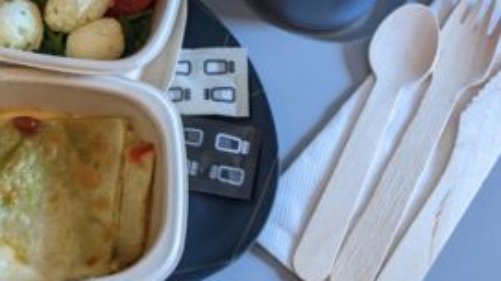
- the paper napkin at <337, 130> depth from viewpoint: 19 in
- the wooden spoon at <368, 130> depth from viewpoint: 19 in
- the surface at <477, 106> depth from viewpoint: 19 in
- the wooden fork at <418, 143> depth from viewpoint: 18 in
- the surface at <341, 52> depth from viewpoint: 20 in
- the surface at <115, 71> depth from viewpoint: 17 in
